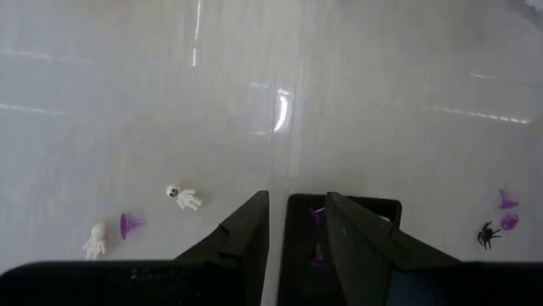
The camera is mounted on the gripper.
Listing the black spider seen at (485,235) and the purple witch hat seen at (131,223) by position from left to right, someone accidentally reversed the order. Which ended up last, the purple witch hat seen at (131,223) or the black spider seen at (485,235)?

The purple witch hat.

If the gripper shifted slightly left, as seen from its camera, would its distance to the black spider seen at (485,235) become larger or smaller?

Larger.

